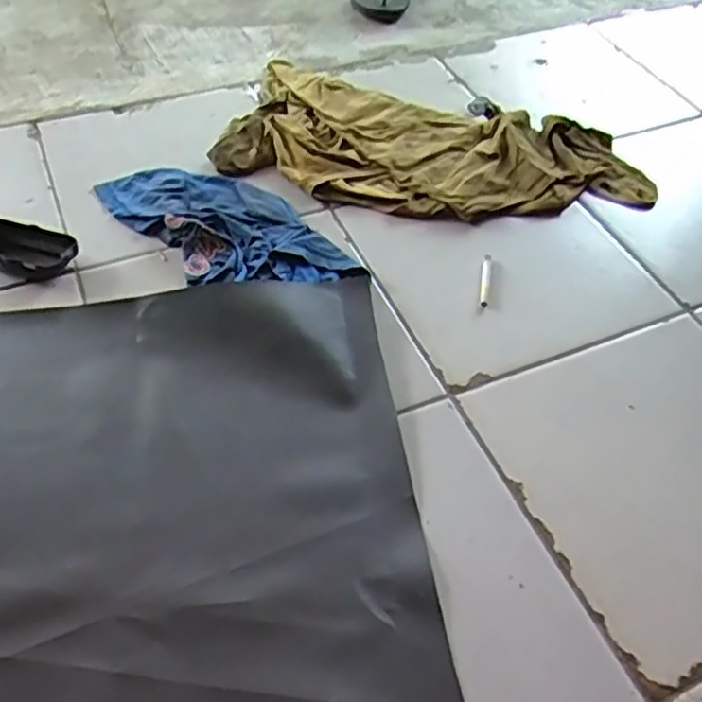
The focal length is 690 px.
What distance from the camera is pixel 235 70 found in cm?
102.3

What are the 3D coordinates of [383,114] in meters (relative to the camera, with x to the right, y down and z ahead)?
(0.043, -0.312, 0.914)

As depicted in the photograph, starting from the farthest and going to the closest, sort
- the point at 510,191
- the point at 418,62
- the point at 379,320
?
the point at 418,62 > the point at 510,191 > the point at 379,320

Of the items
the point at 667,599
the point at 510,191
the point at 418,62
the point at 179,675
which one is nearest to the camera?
the point at 179,675

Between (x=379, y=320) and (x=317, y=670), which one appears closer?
(x=317, y=670)

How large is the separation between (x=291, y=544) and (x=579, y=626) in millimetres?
233

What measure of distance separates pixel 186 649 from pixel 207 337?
0.954 ft

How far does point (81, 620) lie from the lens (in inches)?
20.25

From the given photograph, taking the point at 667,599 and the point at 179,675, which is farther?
the point at 667,599

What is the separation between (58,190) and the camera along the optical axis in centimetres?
82.2

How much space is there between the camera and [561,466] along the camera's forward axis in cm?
61.2

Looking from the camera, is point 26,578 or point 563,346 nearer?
point 26,578

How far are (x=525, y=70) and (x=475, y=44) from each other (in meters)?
0.088

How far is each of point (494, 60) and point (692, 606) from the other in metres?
0.814

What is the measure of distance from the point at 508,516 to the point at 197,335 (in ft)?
1.108

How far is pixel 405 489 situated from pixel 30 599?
307 millimetres

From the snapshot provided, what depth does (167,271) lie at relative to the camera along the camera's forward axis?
746mm

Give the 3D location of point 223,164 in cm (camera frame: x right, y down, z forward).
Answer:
(-15.6, -22.9, 84.8)

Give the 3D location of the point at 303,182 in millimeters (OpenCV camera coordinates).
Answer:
(-58, -204, 837)

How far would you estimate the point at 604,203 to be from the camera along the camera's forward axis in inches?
32.98

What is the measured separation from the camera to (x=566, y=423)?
0.640 m

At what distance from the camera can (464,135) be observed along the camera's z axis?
90.6cm

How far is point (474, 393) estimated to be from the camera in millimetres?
661
